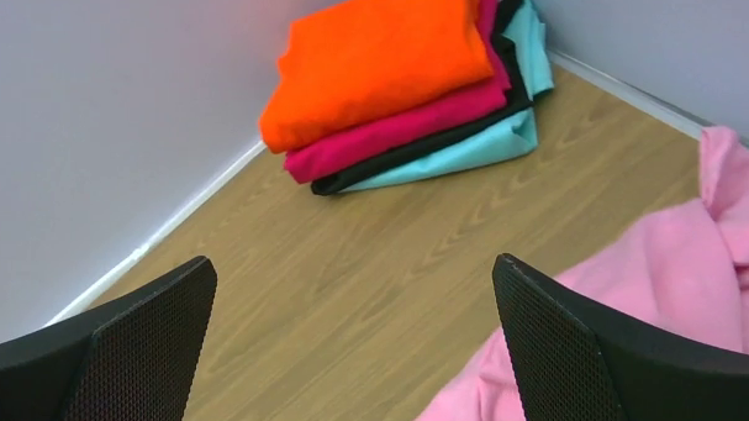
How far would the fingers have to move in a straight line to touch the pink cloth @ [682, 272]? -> 7.1 inches
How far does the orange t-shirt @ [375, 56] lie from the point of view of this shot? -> 17.0 inches
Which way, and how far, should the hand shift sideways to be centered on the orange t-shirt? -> Right 0.5 inches
